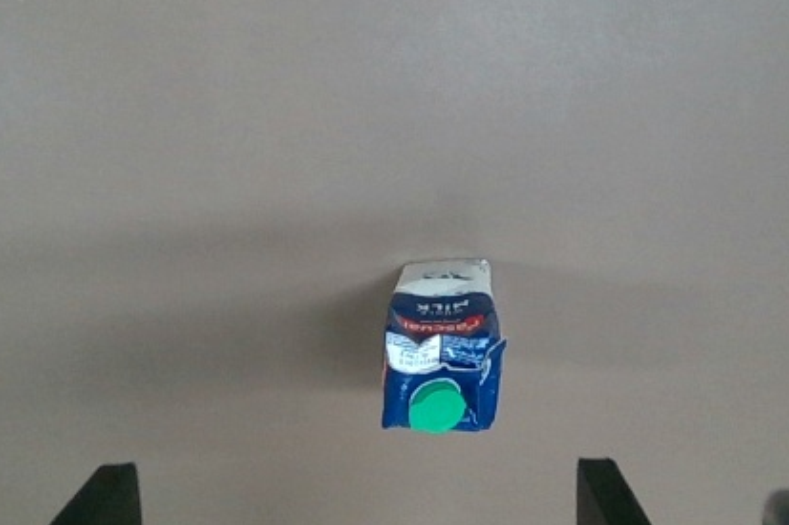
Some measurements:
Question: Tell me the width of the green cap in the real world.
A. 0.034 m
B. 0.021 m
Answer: A.

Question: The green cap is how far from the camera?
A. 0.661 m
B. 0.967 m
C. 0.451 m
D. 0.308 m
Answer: C.

